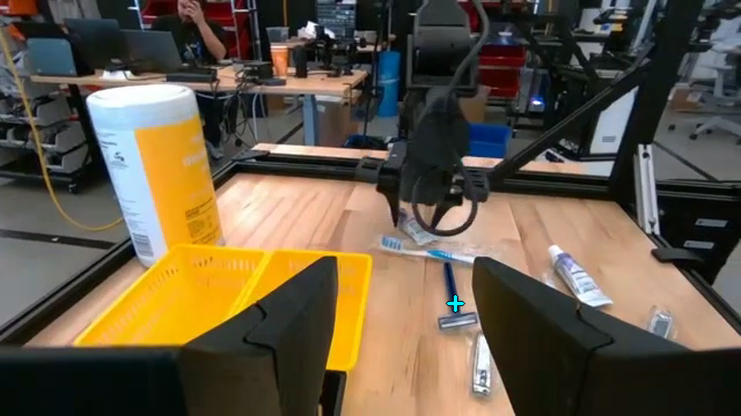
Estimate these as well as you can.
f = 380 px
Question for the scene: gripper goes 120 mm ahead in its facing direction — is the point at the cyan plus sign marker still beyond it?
Yes
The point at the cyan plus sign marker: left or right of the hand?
right
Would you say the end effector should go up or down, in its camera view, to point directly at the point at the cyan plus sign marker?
down
